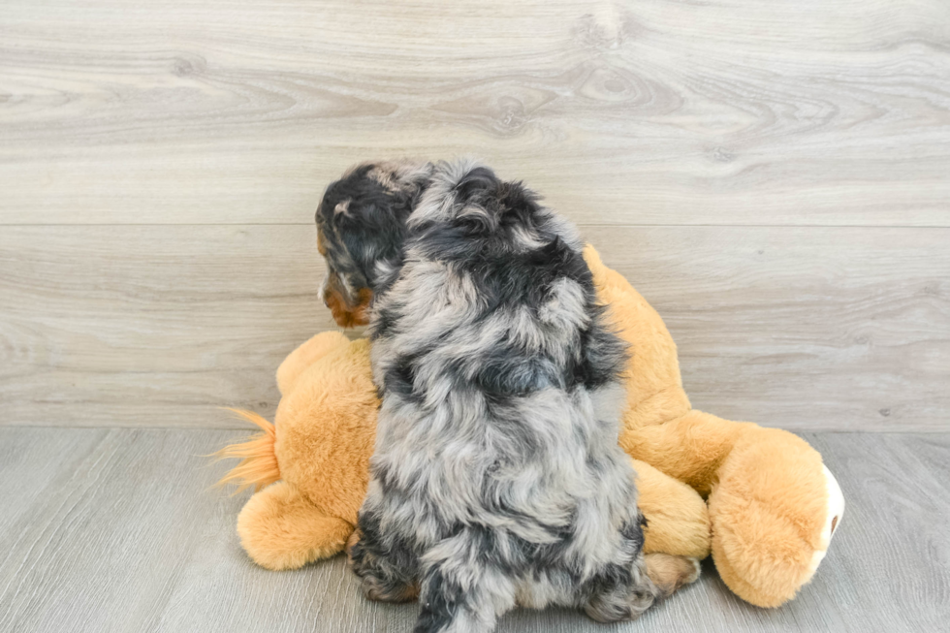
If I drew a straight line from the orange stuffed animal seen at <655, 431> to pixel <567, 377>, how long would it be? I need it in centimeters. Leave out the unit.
13.2
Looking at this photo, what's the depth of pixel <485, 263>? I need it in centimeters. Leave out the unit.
48.5
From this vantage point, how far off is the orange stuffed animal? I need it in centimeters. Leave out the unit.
58.6
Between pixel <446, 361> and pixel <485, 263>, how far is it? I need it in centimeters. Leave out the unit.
6.0
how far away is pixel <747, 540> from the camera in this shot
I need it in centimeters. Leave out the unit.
52.3
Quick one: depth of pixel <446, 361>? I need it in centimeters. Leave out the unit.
47.7
